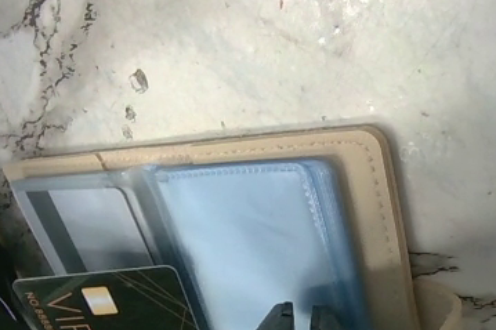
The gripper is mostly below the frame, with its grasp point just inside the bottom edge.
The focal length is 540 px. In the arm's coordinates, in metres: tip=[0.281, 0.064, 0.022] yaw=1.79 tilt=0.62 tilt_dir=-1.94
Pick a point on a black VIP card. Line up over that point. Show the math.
Black VIP card: pixel (119, 329)
Where the gripper would land: (314, 307)
Gap right in the picture ~ -0.075 m
Gap up in the picture ~ -0.028 m
Picture right, in the arm's axes = (cos(yaw), sin(yaw)) = (cos(1.79), sin(1.79)) = (-0.217, 0.976)
Picture up, in the arm's axes = (-sin(yaw), cos(yaw)) = (-0.976, -0.217)
Move = gap right * picture right + gap up * picture up = -0.075 * (-0.217, 0.976) + (-0.028) * (-0.976, -0.217) = (0.044, -0.067) m
Goal = tip + move = (0.281, 0.064) + (0.044, -0.067) = (0.325, -0.003) m
Length of the move = sqrt(0.044**2 + (-0.067)**2) = 0.080 m
Already lined up (within 0.02 m)? 0.080 >= 0.02, so no
